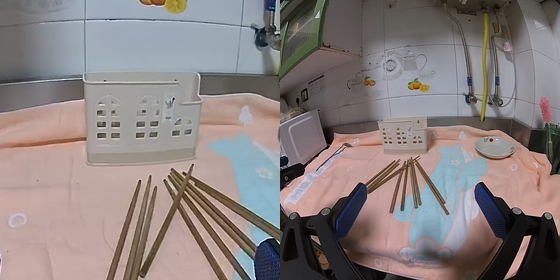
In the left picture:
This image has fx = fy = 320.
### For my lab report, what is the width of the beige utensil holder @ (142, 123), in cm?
Around 18.9 cm, I'd say.

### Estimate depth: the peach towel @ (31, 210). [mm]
Approximately 415 mm.

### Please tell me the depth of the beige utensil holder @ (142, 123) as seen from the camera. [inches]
About 19.8 in.

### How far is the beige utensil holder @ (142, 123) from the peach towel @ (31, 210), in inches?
The distance is about 8.6 in.

